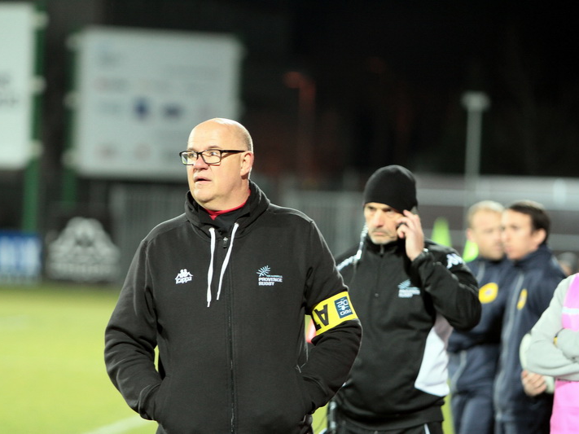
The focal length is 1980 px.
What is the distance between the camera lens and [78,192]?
76.0m

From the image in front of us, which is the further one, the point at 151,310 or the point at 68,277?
the point at 68,277

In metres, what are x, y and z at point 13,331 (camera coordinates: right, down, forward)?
(-4.45, 1.85, 31.89)

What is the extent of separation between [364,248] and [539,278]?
1.62 meters

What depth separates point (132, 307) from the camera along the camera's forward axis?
7.58m

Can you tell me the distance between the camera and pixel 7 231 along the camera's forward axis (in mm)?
48988

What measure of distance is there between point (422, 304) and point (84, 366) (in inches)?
633

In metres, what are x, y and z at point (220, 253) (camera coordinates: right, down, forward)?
(-0.26, 0.14, 7.52)

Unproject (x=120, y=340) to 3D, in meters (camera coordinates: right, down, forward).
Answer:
(-0.64, 0.47, 7.54)

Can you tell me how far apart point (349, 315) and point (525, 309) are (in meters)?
4.34

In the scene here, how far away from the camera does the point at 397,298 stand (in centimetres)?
1029

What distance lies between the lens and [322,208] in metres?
52.7

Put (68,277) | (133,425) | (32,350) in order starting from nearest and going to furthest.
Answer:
(133,425) → (32,350) → (68,277)

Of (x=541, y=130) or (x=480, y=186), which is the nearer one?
(x=480, y=186)

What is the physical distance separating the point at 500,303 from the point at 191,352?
6.16 meters

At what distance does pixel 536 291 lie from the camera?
39.0ft

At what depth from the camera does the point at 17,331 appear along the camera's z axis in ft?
105

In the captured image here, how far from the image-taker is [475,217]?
14.5 meters

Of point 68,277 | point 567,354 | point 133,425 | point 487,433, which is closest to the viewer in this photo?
point 567,354

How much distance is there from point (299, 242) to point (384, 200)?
2.70 metres

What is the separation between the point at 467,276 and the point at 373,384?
0.77 meters

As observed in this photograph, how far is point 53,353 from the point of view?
27745 mm

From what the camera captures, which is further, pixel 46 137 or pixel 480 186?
pixel 46 137
